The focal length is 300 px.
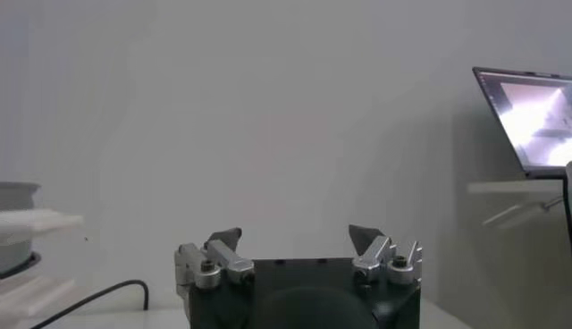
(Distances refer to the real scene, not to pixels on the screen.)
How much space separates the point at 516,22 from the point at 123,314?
104.4 centimetres

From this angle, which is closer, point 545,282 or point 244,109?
point 244,109

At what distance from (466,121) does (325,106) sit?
1.076 feet

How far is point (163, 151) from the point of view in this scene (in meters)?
0.545

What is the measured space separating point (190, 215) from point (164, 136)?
0.512ft

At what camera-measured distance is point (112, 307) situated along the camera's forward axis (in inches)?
20.36

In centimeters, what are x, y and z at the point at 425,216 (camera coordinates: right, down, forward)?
(29.3, 10.0, 62.4)

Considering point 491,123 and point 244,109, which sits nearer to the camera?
point 244,109

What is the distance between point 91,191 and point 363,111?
0.541m

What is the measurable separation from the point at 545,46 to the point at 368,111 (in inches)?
19.59

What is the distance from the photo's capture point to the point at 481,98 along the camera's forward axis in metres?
0.668

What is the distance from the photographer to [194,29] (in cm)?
56.6

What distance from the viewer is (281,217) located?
0.574 m

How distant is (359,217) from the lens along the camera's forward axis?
60.0 cm

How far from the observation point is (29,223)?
0.713 ft

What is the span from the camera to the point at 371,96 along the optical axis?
621 millimetres

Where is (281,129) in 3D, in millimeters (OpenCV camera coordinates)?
(-12, -80, 584)

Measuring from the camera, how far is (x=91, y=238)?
51.7 centimetres

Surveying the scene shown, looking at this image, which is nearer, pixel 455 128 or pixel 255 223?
pixel 255 223

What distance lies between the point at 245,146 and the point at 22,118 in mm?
388

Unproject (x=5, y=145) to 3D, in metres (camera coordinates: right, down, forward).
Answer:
(-0.487, -0.042, 0.503)
